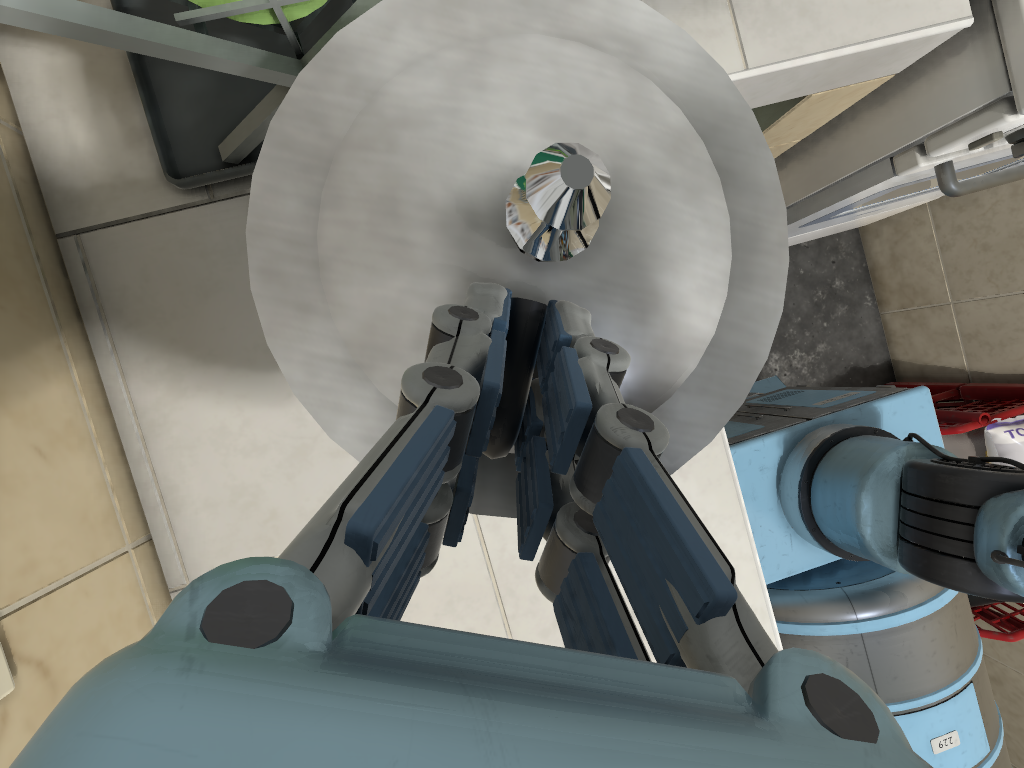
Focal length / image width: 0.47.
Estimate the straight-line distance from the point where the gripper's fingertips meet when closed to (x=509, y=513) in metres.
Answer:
0.058

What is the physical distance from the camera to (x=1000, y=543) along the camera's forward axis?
19.25 inches

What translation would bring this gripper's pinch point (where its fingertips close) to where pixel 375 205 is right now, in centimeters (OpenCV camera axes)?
(-4.6, -6.2, 2.1)

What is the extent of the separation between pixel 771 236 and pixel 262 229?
0.612ft

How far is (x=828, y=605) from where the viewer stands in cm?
73.7

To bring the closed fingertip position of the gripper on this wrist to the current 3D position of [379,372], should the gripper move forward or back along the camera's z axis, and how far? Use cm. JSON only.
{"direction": "forward", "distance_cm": 2.7}

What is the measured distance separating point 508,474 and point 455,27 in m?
0.161

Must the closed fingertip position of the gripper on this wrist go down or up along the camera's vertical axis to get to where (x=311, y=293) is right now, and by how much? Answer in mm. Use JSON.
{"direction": "up", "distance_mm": 33}

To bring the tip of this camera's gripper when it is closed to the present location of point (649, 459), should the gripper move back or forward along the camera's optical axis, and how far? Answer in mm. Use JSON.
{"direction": "back", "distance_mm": 58}

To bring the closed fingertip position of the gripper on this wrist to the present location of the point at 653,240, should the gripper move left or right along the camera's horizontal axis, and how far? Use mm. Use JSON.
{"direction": "right", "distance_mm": 50}

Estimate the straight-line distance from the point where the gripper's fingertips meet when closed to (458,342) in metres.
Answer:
0.038

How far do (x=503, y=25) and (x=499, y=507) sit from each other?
0.174 m

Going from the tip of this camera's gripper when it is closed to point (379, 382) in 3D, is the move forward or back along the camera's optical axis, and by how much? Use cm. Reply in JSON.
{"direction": "forward", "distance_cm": 2.8}

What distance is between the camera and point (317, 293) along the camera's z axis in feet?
0.573

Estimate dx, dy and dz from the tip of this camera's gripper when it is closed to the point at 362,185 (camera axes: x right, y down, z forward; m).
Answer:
(-0.051, -0.069, 0.023)

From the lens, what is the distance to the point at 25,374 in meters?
0.336

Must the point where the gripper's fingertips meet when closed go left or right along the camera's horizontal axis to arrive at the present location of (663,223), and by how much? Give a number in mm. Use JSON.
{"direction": "right", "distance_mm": 54}

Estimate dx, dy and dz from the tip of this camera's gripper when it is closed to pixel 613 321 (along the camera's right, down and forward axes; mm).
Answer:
(36, -23, 28)

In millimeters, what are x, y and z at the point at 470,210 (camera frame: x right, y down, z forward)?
(-14, -59, 170)

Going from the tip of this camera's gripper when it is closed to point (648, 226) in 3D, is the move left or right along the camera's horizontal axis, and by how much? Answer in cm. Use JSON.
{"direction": "right", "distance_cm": 4.8}
